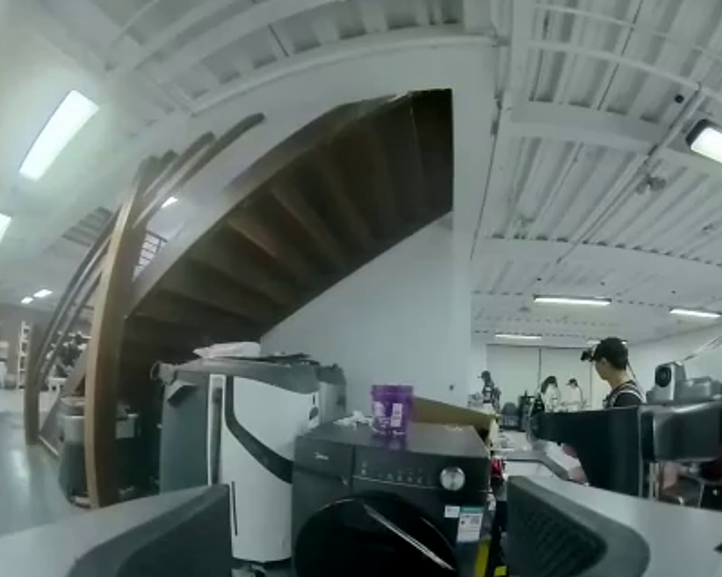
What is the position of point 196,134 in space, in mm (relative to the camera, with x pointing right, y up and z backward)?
(-963, 953, -1466)

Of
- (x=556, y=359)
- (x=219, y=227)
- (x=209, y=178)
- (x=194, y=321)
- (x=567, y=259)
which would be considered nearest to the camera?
(x=219, y=227)

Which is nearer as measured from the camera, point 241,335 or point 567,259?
point 241,335

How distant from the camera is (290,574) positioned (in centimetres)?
67.7

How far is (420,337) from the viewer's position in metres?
2.110

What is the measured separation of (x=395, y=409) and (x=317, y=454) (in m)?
0.312

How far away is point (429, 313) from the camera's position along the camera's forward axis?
215.6 centimetres

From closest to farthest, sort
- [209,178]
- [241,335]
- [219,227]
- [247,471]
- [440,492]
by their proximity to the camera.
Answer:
1. [440,492]
2. [247,471]
3. [219,227]
4. [209,178]
5. [241,335]

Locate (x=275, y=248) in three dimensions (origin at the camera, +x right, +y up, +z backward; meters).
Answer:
(-0.539, 0.263, -1.745)

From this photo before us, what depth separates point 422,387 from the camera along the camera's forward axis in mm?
1983

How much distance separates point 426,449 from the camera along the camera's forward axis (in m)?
0.644

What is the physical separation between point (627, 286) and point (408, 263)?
3578 millimetres

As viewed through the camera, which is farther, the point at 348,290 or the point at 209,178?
the point at 348,290

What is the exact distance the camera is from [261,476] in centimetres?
83.1

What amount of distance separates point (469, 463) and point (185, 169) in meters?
1.922

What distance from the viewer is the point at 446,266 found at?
2.254 meters

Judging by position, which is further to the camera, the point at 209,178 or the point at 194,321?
the point at 194,321

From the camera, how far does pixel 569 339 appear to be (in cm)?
398.5

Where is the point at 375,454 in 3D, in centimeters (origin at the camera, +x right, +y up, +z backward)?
(3.6, -44.5, -63.9)

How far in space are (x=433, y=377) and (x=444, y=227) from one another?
129.7 centimetres

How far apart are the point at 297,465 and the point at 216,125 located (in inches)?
69.20

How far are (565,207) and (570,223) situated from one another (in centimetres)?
30.9

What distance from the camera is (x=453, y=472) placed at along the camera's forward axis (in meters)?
0.559
